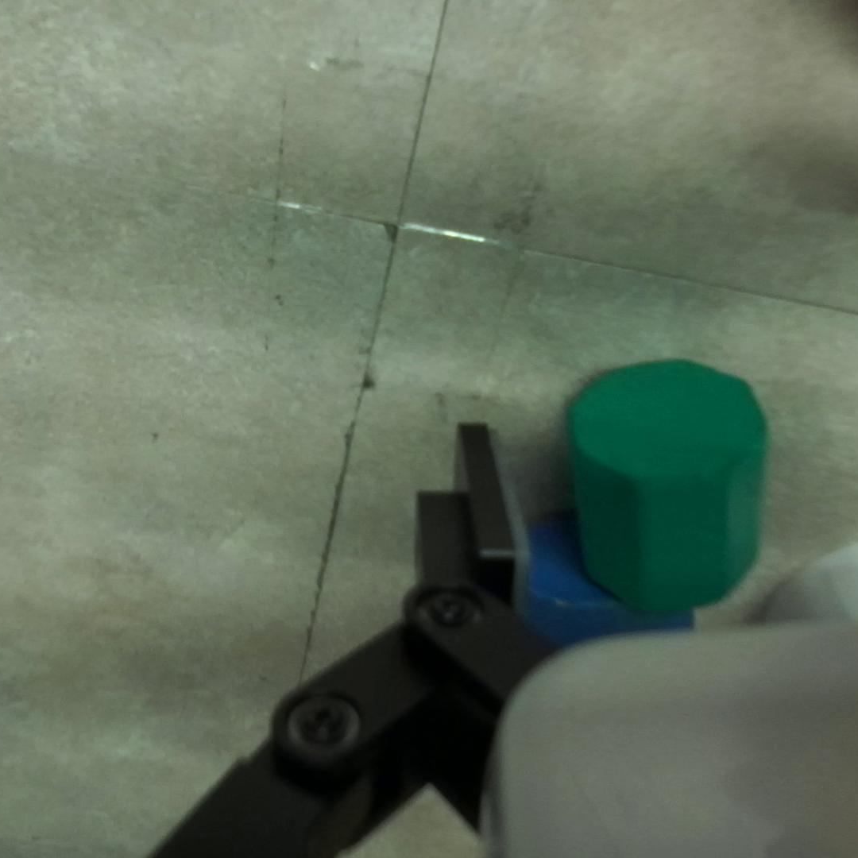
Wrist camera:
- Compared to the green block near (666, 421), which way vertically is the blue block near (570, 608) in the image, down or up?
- Down
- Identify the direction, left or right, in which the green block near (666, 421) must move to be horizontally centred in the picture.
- Left
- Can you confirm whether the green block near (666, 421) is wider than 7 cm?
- No
